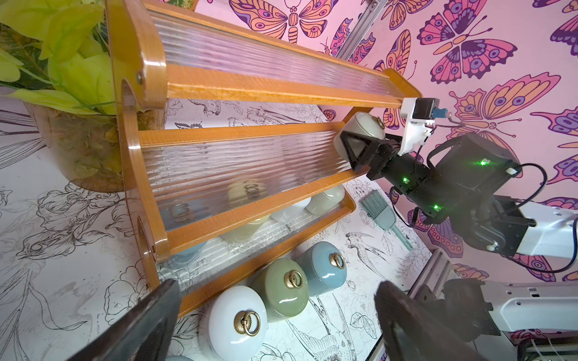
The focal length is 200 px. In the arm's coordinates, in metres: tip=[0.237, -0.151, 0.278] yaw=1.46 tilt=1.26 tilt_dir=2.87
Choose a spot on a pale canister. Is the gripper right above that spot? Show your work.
Pale canister: pixel (366, 125)
Spot straight below the gripper: (192, 348)
Gap right in the image ≈ 0.198 m
Gap up in the image ≈ 0.299 m
Image right, in the arm's axes = (cos(yaw), sin(yaw)) = (cos(1.46), sin(1.46)) = (0.111, 0.994)
Image up, in the arm's axes = (-sin(yaw), cos(yaw)) = (-0.994, 0.111)
Move = gap right * image right + gap up * image up = 0.198 * (0.111, 0.994) + 0.299 * (-0.994, 0.111) = (-0.275, 0.230) m
New position = tip + move = (0.237, -0.151) + (-0.275, 0.230) = (-0.038, 0.079) m
Length of the move = sqrt((-0.275)^2 + 0.230^2) = 0.359 m
Lined up (within 0.02 m)? 0.359 >= 0.02, so no
